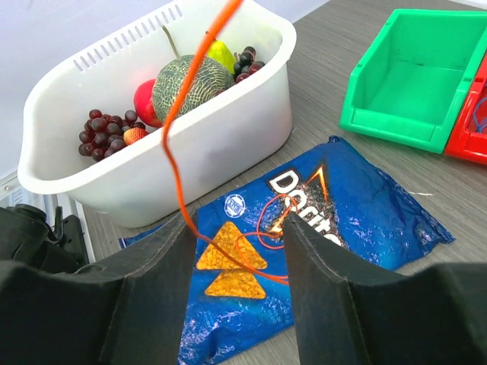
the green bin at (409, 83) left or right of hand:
Right
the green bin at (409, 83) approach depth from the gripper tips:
29.5 centimetres
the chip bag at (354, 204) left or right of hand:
Right
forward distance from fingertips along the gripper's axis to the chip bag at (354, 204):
9.8 centimetres
